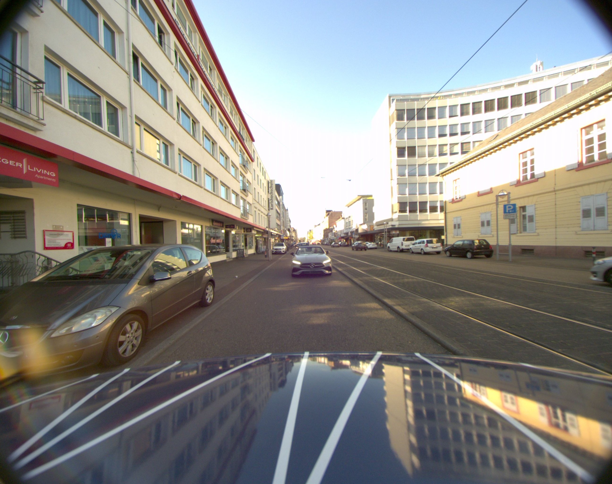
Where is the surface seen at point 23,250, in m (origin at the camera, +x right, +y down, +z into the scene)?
(-6.75, 0.14, 5.12)

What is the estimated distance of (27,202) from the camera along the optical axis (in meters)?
5.09

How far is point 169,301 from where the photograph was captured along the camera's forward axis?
3.79 m

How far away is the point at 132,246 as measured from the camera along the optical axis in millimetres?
8262

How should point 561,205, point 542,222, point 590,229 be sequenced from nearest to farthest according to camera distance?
point 590,229, point 561,205, point 542,222

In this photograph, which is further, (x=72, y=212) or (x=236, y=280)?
(x=236, y=280)

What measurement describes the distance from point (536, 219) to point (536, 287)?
12.6 m

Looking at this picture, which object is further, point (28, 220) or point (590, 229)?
point (590, 229)

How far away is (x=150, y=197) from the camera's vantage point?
24.7 feet

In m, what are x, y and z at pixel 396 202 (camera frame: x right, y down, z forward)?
(15.69, -7.32, 37.79)

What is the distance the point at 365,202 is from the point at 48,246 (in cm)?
5746

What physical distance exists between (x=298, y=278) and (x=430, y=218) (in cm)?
3513

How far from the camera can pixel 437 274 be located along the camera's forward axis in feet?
31.2

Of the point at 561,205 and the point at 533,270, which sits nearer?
the point at 533,270

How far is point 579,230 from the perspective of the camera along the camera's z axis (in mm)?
12837

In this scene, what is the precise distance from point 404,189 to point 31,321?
41415 mm

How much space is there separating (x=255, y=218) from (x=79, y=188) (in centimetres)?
2438

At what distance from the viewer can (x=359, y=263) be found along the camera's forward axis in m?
15.0

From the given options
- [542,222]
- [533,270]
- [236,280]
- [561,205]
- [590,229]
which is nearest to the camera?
[236,280]

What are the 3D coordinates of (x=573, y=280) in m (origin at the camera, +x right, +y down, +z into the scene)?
(9.94, 1.35, 8.03)

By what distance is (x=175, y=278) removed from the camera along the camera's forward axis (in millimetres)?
4200

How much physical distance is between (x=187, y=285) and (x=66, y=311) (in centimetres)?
188

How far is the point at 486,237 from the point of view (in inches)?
759
